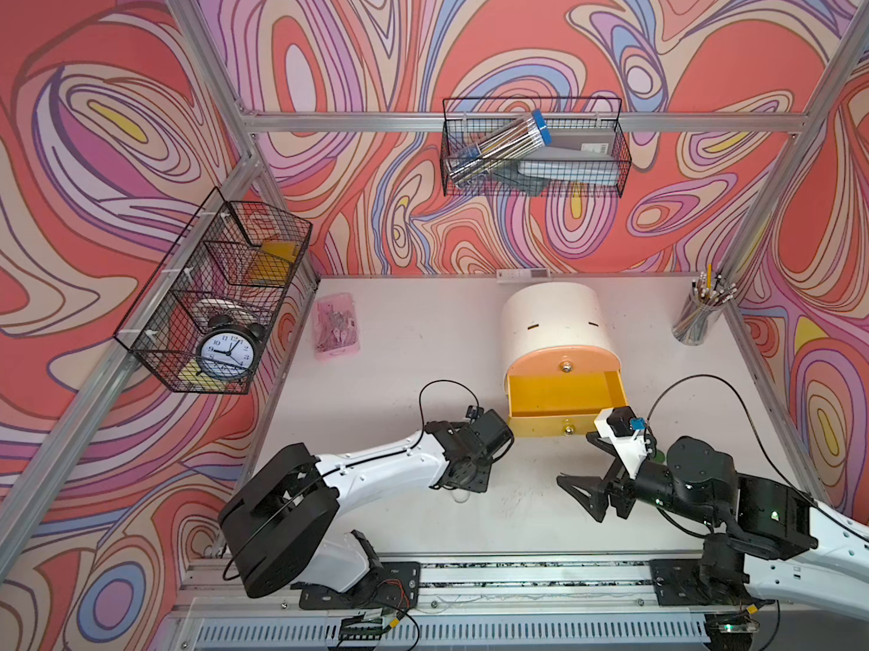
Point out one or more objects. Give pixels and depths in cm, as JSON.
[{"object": "black alarm clock", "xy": [227, 352], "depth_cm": 68.8}, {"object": "small white display device", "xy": [502, 276], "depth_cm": 121.4}, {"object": "clear cup of brushes", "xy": [699, 314], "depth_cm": 100.4}, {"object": "pink plastic tray", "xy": [336, 336], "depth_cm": 107.3}, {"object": "yellow object in basket", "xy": [272, 264], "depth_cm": 79.6}, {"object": "white box in basket", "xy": [570, 156], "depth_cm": 90.1}]
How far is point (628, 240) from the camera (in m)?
1.181
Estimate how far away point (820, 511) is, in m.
0.497
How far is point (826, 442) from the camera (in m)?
0.894
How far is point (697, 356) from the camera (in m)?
1.073
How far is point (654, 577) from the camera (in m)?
0.752
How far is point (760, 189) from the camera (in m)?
1.056
